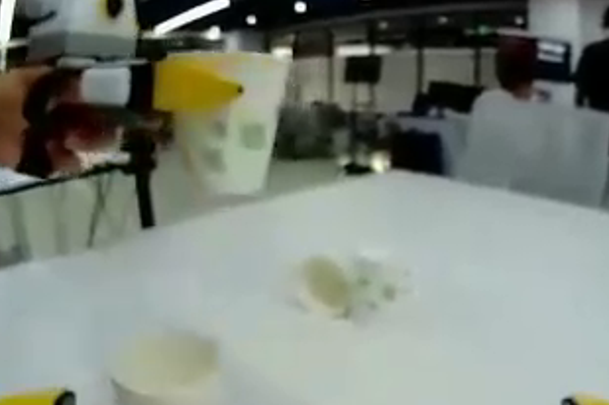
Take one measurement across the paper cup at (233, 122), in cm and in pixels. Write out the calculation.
Physical size ≈ 5.8 cm
Edge pixels: (175, 117), (275, 127)
Size in the image = √((275 − 175)² + (127 − 117)²) = 100 px
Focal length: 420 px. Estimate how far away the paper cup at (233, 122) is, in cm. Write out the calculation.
Depth = focal length × physical size / size in the image = 420 × 5.8 / 100 = 24.4 cm
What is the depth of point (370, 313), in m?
0.459
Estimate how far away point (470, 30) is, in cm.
488.3
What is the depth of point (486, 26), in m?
4.767
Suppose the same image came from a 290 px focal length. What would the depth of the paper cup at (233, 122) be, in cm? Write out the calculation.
Depth = focal length × physical size / size in the image = 290 × 5.8 / 100 = 16.8 cm
